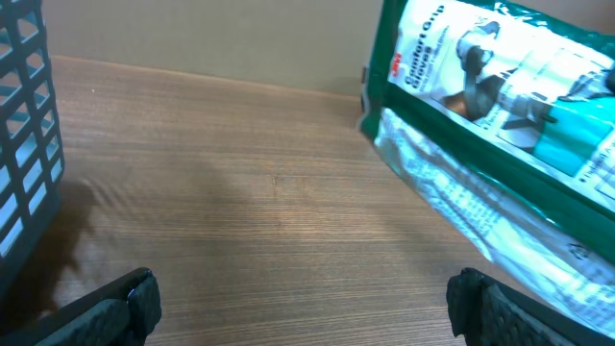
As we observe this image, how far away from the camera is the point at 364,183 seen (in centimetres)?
43.1

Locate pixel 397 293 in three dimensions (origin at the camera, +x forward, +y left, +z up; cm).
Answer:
(30.1, -8.7, -11.6)

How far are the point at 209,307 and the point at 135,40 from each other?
18.85 inches

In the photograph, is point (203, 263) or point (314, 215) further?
point (314, 215)

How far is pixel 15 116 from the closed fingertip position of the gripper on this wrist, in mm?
224

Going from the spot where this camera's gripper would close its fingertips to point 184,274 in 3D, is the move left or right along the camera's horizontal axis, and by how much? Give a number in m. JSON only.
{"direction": "left", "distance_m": 0.105}

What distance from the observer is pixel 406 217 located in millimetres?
394

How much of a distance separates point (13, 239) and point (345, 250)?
0.272 metres

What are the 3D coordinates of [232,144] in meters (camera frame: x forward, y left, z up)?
(0.430, 0.105, 0.040)

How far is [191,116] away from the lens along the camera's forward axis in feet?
1.511

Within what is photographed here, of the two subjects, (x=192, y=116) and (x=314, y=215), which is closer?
(x=314, y=215)

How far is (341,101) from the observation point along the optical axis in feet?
2.066

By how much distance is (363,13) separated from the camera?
563 mm

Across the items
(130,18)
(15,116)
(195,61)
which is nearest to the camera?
(15,116)

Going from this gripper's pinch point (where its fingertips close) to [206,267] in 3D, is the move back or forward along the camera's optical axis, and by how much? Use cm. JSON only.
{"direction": "forward", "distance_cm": 18.1}

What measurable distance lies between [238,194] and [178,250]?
3.77 inches

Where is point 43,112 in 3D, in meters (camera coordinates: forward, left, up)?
(0.225, 0.193, 0.044)

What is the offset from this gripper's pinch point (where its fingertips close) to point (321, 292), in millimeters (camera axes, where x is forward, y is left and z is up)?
(189, -13, -75)

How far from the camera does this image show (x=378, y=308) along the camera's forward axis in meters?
0.285

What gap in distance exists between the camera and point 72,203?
0.296m

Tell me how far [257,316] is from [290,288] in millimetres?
39

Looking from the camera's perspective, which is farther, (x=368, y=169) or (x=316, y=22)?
(x=316, y=22)

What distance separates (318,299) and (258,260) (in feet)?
0.214

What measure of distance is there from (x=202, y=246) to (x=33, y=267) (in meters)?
0.127

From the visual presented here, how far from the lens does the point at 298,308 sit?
26.7 cm

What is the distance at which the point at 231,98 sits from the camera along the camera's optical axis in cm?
53.0

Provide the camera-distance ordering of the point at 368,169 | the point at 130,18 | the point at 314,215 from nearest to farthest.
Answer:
the point at 314,215 → the point at 368,169 → the point at 130,18
